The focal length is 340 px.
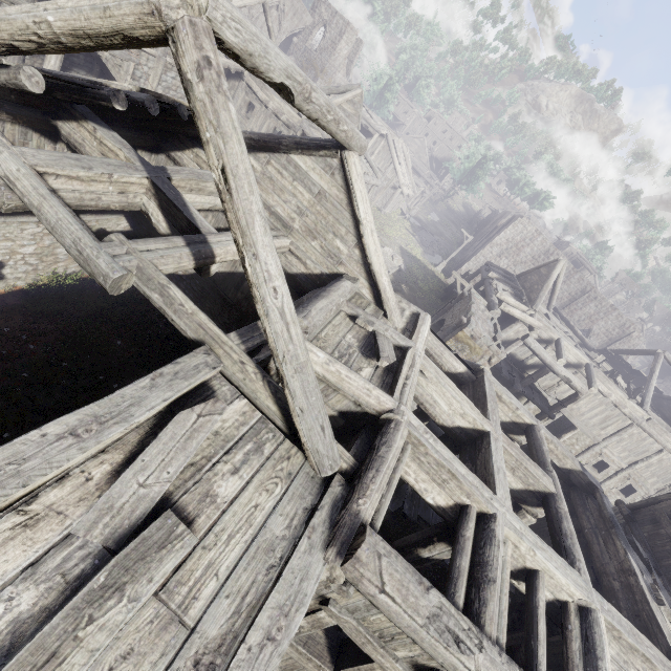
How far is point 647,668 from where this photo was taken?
5.50m

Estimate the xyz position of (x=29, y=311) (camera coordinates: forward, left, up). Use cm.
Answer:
(902, 822, 63)

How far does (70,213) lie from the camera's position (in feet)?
15.2

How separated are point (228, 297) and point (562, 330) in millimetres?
24310

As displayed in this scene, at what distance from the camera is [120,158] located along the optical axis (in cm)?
657

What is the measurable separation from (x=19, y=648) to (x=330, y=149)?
842 centimetres

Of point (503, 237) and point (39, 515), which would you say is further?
point (503, 237)

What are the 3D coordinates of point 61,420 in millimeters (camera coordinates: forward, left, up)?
(2959, 2418, -754)

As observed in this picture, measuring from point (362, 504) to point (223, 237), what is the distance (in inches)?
210

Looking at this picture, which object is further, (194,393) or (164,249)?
(164,249)

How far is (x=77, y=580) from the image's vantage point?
97.9 inches

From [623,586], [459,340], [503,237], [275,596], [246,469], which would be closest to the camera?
[275,596]

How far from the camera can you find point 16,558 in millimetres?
2379

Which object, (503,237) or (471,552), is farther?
(503,237)

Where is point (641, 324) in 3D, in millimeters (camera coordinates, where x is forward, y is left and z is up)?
(62000, -56478, 2034)

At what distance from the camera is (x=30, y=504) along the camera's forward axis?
8.53 ft

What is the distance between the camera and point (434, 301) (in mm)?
29500

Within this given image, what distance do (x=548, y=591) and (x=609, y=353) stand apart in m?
27.9

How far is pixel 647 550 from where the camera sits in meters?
10.8

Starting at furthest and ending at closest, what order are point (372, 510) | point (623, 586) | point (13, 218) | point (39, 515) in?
point (13, 218) > point (623, 586) > point (372, 510) > point (39, 515)

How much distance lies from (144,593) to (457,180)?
247 ft

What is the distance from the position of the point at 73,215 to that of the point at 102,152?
3.02 m

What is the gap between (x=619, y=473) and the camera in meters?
21.8
